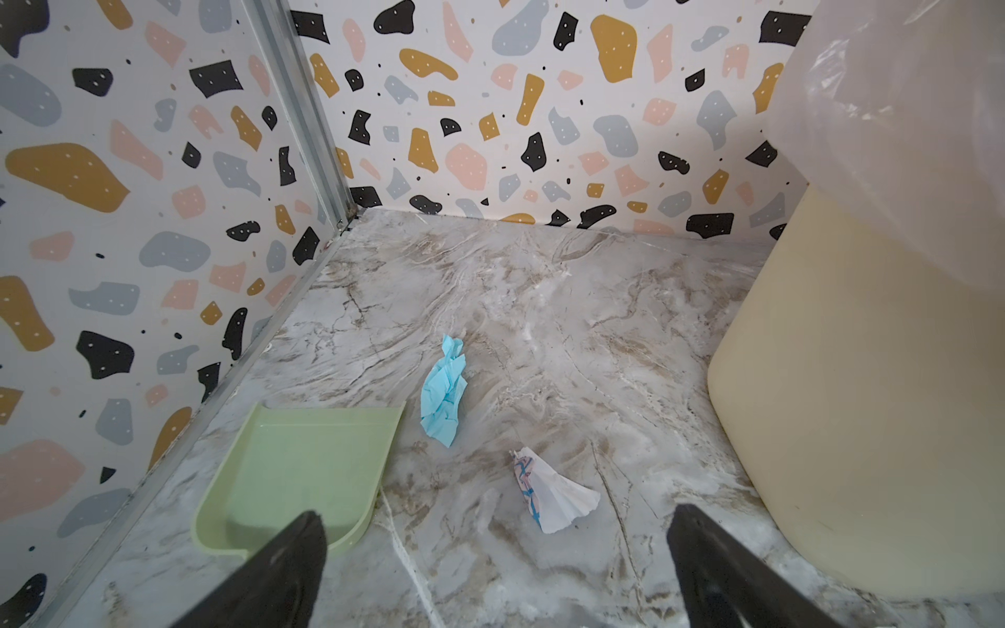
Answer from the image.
Would moving the pale green dustpan left or right bring it to the horizontal centre of the image?

Right.

Does the light blue scrap span less than 0.57 inches in width? True or false?

False.

